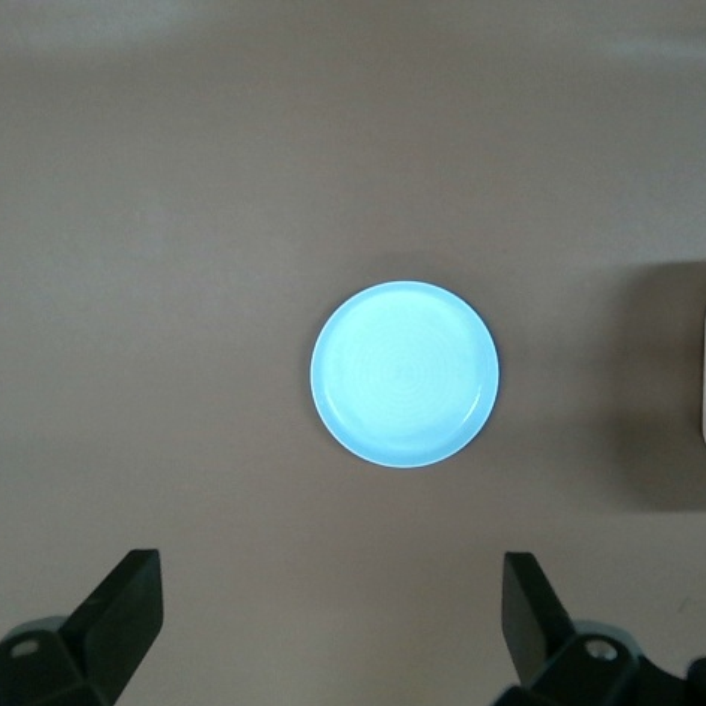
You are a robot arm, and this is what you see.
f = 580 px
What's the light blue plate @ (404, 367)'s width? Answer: Approx. 0.186 metres
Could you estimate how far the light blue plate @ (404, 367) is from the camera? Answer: Approx. 0.586 metres
